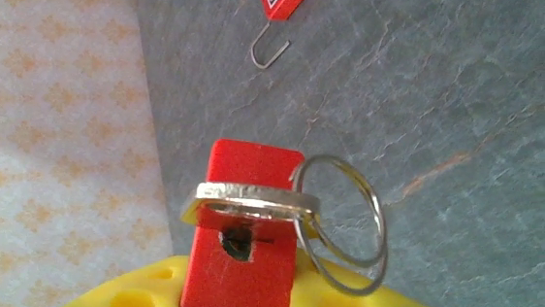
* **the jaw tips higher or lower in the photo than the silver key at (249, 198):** Lower
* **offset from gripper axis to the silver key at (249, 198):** 0.001 m to the right, 0.035 m up
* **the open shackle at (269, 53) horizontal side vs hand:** Right
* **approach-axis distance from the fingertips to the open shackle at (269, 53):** 0.299 m
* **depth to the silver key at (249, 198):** 0.062 m
